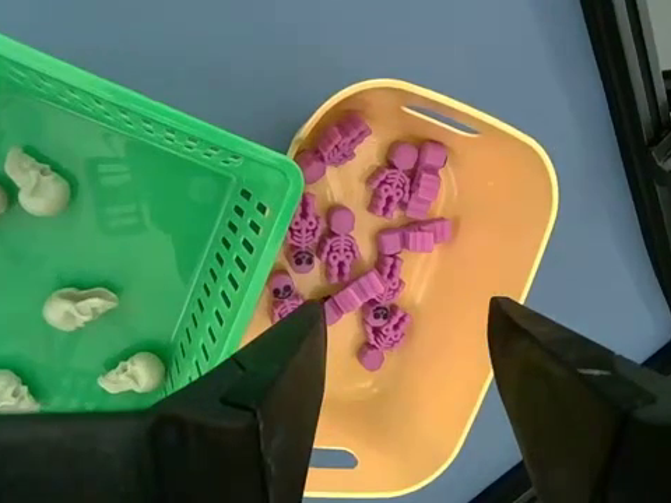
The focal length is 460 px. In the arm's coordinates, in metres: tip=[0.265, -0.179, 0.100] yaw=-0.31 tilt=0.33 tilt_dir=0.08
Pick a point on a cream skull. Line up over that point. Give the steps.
Cream skull: at (136, 376)
Where the gripper would land: (318, 244)
Error right in the picture ≈ -0.077 m
Error up in the picture ≈ -0.049 m
Picture right, in the arm's axes = (cos(yaw), sin(yaw)) = (cos(-0.31), sin(-0.31)) = (0.952, -0.305)
Picture up, in the arm's axes = (-sin(yaw), cos(yaw)) = (0.305, 0.952)
Move = error right · picture right + error up · picture up = -0.077 · (0.952, -0.305) + (-0.049) · (0.305, 0.952) = (-0.088, -0.023) m
Goal = tip + move = (0.265, -0.179) + (-0.088, -0.023) = (0.177, -0.202) m
Distance to move = √((-0.088)² + (-0.023)²) = 0.091 m
Lined up already (within 0.02 m)? 0.091 ≥ 0.02, so no
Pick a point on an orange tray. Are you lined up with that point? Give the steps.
Orange tray: at (400, 410)
Where the gripper would land: (318, 244)
Error right in the picture ≈ 0.037 m
Error up in the picture ≈ -0.083 m
Picture right, in the arm's axes = (cos(yaw), sin(yaw)) = (cos(-0.31), sin(-0.31)) = (0.952, -0.305)
Picture up, in the arm's axes = (-sin(yaw), cos(yaw)) = (0.305, 0.952)
Move = error right · picture right + error up · picture up = 0.037 · (0.952, -0.305) + (-0.083) · (0.305, 0.952) = (0.010, -0.090) m
Goal = tip + move = (0.265, -0.179) + (0.010, -0.090) = (0.275, -0.269) m
Distance to move = √(0.010² + (-0.090)²) = 0.091 m
Lined up (within 0.02 m)? 0.091 ≥ 0.02, so no
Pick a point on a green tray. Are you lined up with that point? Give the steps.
Green tray: at (167, 231)
Where the gripper would land: (318, 244)
Error right in the picture ≈ -0.060 m
Error up in the picture ≈ 0.008 m
Picture right, in the arm's axes = (cos(yaw), sin(yaw)) = (cos(-0.31), sin(-0.31)) = (0.952, -0.305)
Picture up, in the arm's axes = (-sin(yaw), cos(yaw)) = (0.305, 0.952)
Move = error right · picture right + error up · picture up = -0.060 · (0.952, -0.305) + 0.008 · (0.305, 0.952) = (-0.055, 0.026) m
Goal = tip + move = (0.265, -0.179) + (-0.055, 0.026) = (0.210, -0.153) m
Distance to move = √((-0.055)² + 0.026²) = 0.061 m
Lined up (within 0.02 m)? 0.061 ≥ 0.02, so no
